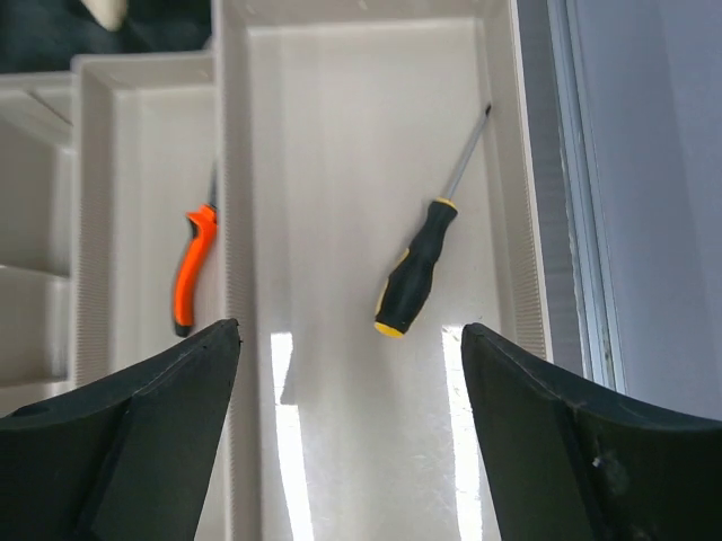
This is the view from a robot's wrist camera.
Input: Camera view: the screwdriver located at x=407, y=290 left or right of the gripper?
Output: right
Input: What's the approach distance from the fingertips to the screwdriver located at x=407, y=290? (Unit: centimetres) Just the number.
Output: 6.5
